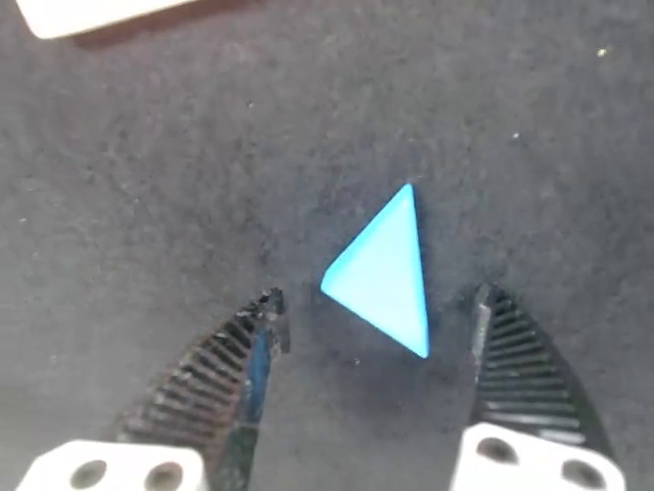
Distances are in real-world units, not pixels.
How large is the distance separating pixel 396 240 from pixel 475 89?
0.038 m

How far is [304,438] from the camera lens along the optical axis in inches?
6.31

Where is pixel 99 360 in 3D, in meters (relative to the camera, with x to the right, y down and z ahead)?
(-0.073, 0.040, 0.153)

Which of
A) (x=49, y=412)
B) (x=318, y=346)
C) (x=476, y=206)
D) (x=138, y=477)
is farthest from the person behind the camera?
(x=49, y=412)

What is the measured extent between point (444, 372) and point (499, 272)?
0.037 meters

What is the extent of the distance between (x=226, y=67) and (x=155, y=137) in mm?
26

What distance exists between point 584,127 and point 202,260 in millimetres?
99

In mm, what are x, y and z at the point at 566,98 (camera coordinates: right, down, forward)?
(52, -30, 99)

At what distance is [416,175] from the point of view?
111 mm

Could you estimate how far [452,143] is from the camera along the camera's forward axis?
106mm

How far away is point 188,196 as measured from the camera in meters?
0.121

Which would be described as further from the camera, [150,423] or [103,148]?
[103,148]

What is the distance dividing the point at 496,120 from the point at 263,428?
0.124m

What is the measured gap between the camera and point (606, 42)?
0.093 metres

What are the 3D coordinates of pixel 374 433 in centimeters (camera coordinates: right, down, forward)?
(1.8, 6.5, 15.5)

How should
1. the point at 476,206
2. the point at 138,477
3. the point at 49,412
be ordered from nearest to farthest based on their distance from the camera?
the point at 138,477, the point at 476,206, the point at 49,412

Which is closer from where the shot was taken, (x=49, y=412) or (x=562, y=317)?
(x=562, y=317)

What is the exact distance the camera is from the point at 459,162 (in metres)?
0.108

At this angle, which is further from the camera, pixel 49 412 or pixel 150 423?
pixel 49 412

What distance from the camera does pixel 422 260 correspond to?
12.1 cm

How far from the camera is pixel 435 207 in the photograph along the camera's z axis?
11.4 centimetres

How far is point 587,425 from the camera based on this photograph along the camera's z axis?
8.0 cm

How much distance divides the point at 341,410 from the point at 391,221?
2.85 inches
